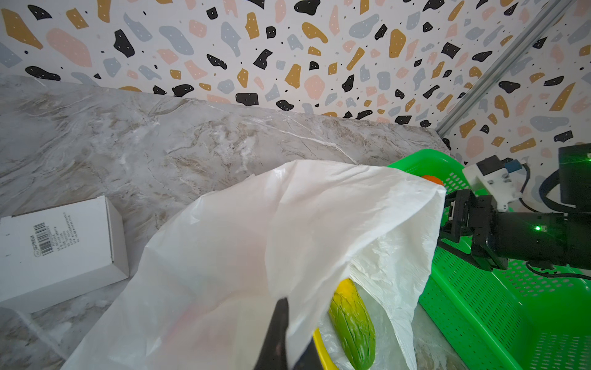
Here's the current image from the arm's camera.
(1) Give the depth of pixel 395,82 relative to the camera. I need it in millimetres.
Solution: 570 mm
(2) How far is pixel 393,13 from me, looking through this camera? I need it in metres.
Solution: 0.443 m
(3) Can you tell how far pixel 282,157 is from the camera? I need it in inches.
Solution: 17.8 in
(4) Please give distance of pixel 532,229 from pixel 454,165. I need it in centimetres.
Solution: 22.3 cm
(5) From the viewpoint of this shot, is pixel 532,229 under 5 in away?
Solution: no
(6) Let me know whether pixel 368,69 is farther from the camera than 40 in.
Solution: no
